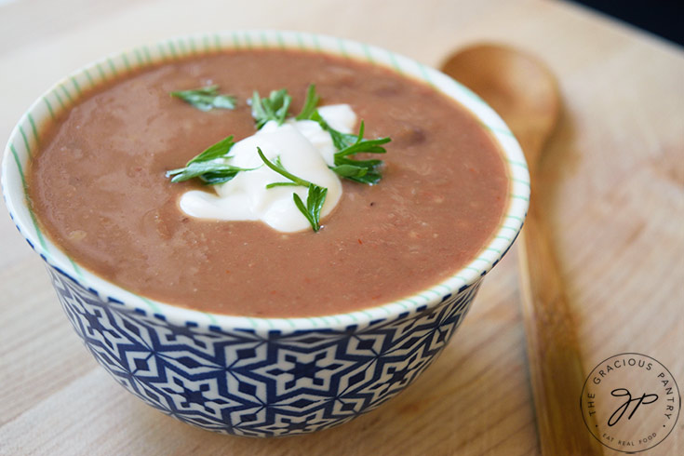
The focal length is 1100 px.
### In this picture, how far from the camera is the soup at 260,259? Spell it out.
twenty-four centimetres

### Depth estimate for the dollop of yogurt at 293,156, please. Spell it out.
twenty-six centimetres

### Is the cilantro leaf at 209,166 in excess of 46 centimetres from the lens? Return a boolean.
false

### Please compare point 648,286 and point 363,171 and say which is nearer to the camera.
point 363,171

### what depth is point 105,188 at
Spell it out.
twenty-six centimetres

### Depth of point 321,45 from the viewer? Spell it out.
thirty-two centimetres

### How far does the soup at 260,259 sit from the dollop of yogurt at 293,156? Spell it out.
three centimetres

